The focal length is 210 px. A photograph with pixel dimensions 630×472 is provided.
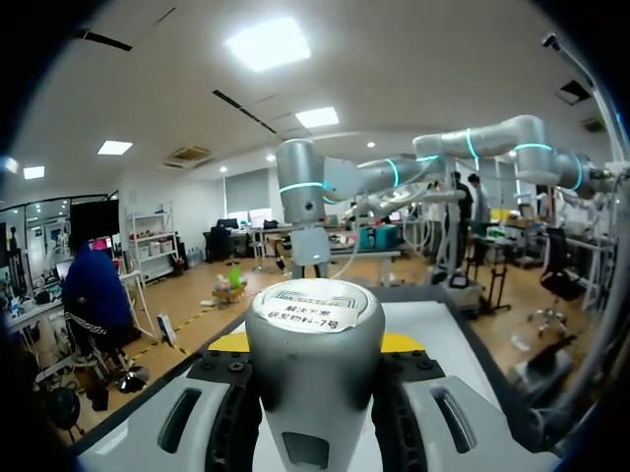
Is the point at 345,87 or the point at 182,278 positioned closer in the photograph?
the point at 345,87

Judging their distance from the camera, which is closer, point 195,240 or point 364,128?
point 364,128

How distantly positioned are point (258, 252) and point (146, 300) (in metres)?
3.040

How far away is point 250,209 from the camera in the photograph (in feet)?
17.775

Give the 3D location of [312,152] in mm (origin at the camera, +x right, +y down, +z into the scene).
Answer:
(-17, -203, 435)

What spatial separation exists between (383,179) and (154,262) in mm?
4871

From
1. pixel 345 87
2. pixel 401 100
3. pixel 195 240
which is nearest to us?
pixel 345 87

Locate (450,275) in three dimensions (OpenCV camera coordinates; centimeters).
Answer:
(140.8, 34.9, 192.5)

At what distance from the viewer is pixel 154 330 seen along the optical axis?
1.439 metres

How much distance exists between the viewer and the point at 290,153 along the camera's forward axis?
42.2 centimetres

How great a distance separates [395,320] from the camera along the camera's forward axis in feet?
1.693

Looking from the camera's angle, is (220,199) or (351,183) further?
(220,199)

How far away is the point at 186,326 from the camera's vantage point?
72.61 inches

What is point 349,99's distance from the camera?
240.7cm

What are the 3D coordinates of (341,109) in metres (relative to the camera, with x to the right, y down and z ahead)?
(0.319, -2.048, 2.700)

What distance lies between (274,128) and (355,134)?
153.7cm

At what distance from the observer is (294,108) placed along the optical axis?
2570 mm

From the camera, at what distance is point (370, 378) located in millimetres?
67

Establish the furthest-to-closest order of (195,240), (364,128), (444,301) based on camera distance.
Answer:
(195,240), (364,128), (444,301)

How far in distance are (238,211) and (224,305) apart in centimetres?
353.1

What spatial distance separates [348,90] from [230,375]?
295.0 cm

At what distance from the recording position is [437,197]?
1690 millimetres

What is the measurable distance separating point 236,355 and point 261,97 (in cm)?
291.2
